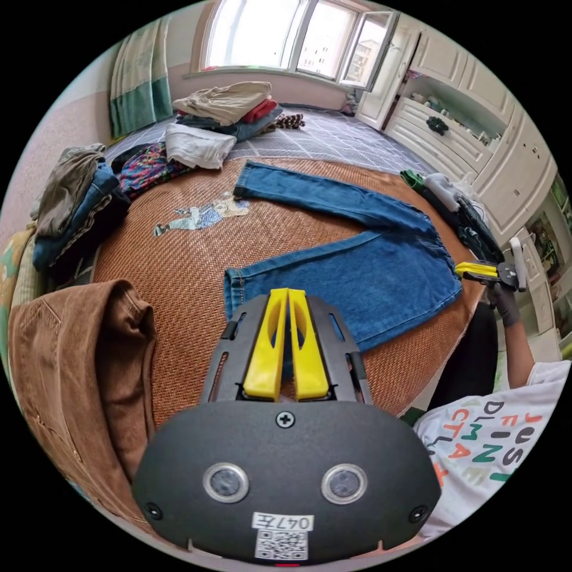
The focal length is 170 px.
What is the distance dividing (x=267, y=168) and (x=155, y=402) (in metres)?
0.88

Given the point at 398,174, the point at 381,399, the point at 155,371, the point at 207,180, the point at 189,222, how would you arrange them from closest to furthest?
the point at 155,371
the point at 381,399
the point at 189,222
the point at 207,180
the point at 398,174

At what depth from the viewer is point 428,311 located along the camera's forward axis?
44.7 cm

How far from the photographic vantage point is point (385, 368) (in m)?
0.35

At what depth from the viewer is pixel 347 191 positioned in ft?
2.18

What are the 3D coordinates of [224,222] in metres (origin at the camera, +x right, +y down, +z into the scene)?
(-0.193, -0.204, 0.466)

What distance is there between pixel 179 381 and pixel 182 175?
2.561 feet

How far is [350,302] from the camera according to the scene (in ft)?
1.35

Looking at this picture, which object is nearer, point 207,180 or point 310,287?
point 310,287

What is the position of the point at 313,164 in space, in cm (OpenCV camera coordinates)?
(14.5, -69.5, 77.6)

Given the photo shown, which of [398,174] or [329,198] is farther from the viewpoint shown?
[398,174]

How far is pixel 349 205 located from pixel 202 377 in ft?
2.38

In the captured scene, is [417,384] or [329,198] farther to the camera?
[329,198]

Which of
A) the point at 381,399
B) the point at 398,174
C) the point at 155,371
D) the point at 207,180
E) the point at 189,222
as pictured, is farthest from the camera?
the point at 398,174

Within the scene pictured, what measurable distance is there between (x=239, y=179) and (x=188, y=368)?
25.18 inches

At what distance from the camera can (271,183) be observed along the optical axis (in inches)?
22.81

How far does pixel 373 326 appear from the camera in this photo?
38.9cm

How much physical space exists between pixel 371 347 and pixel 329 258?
26.3 cm

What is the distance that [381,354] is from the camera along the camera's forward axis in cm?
36.7

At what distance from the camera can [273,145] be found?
81.9 cm

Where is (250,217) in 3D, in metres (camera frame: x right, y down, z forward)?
(-0.117, -0.225, 0.492)

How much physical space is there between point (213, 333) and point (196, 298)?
88 millimetres

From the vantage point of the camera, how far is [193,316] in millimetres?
320
